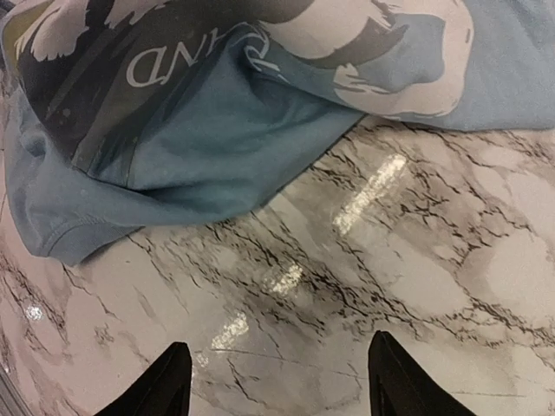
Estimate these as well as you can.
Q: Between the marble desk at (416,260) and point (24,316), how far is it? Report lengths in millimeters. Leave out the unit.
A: 267
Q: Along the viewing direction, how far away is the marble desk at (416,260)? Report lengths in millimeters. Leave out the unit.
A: 128
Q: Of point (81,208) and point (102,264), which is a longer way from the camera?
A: point (102,264)
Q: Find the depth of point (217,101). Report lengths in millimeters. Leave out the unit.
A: 120
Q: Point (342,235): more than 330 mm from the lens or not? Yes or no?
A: No
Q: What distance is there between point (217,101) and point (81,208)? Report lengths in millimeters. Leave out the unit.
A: 80
